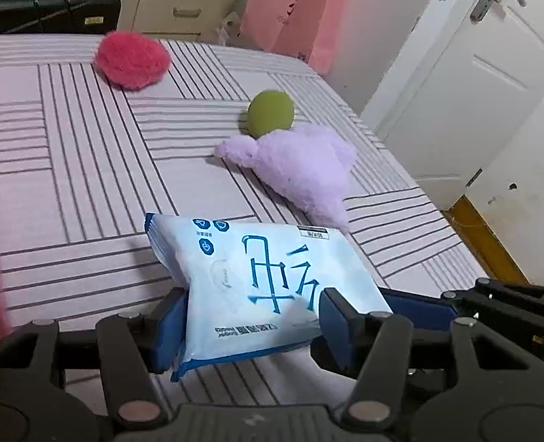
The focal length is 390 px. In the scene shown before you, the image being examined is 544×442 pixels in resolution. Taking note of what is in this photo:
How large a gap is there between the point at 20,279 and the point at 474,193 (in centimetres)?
185.4

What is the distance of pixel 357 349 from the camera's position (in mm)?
108

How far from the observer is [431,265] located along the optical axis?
31.7cm

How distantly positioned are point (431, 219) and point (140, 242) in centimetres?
27.8

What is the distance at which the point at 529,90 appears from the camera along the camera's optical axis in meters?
1.21

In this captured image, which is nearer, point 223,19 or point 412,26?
point 412,26

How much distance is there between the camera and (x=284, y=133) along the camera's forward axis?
0.948ft

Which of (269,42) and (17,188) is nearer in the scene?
(17,188)

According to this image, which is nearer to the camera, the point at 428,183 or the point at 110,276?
the point at 110,276

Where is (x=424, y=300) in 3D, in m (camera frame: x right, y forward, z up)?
(0.079, 0.189, -0.041)

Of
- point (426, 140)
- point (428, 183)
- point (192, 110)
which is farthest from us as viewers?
point (428, 183)

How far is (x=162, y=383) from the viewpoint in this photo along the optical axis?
16.8 cm

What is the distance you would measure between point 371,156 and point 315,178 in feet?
0.49

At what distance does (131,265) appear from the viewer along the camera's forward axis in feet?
0.66

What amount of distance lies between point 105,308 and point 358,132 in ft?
1.10

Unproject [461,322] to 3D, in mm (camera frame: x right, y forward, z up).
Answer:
(52, 97, -28)

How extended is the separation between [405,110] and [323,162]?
2.622 ft

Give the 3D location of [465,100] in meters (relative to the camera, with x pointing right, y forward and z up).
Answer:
(0.606, 1.071, 0.365)

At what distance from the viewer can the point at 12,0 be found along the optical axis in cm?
57.9

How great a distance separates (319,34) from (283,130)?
69.5 centimetres

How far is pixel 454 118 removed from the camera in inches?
44.38

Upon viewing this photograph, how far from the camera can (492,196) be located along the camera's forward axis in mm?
1600

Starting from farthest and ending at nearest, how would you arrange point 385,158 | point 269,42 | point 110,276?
point 269,42, point 385,158, point 110,276
